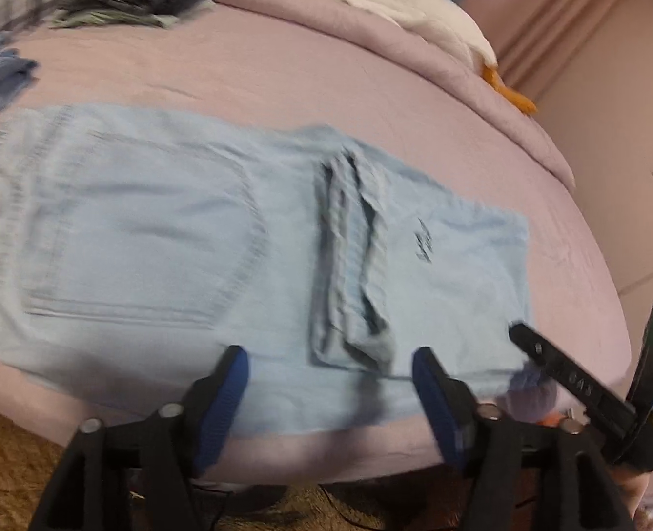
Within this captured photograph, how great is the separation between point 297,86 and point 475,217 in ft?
0.750

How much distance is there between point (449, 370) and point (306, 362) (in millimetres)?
92

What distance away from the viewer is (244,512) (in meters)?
0.255

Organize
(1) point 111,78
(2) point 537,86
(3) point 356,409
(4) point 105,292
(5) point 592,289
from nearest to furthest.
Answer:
(4) point 105,292
(3) point 356,409
(1) point 111,78
(5) point 592,289
(2) point 537,86

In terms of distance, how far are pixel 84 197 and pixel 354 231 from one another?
150 millimetres

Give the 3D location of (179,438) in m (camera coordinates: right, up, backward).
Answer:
(-0.039, -0.045, -0.063)

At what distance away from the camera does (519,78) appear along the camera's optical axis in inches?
45.75

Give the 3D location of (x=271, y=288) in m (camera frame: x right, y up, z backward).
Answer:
(-0.026, -0.011, -0.142)

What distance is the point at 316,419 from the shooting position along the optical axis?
0.121 metres

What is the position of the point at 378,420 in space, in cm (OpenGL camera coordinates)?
(2.5, -7.6, -13.1)

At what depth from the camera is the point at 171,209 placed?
0.132 metres

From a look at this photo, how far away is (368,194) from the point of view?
0.590 ft

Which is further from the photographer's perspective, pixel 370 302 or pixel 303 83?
pixel 303 83

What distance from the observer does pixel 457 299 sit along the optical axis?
0.202 metres

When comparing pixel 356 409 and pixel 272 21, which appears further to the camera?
pixel 272 21

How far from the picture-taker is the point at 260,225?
0.509 feet

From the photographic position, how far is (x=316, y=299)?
0.497ft

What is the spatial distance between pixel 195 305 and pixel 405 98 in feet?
1.468

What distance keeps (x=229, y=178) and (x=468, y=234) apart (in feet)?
0.652

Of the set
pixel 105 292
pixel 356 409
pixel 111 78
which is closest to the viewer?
pixel 105 292

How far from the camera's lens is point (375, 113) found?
0.324m

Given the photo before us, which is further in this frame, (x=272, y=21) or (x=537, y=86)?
(x=537, y=86)

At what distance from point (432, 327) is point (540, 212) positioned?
0.442 m
